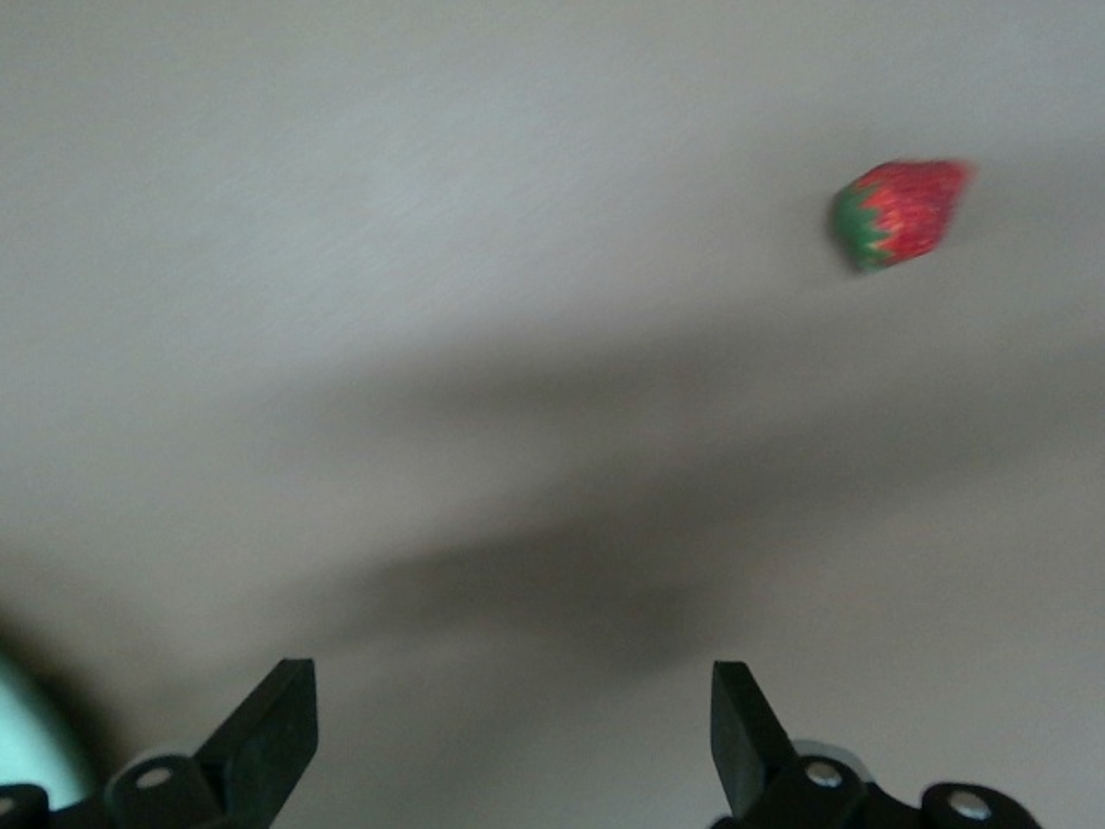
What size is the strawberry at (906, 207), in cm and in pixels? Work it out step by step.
Actual size ≈ 4.2 cm
Opposite edges: (834, 232), (962, 189)
Size in the image = √((962 - 834)² + (232 - 189)²) = 135 px
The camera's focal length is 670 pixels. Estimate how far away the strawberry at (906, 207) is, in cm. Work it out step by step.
Depth = focal length · actual size / size in the image = 670 · 4.2 / 135 = 20.8 cm
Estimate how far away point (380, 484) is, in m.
0.23
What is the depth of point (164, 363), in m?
0.21
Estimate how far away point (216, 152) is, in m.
0.20
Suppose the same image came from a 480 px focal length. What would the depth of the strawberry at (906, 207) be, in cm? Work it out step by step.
Depth = focal length · actual size / size in the image = 480 · 4.2 / 135 = 14.9 cm
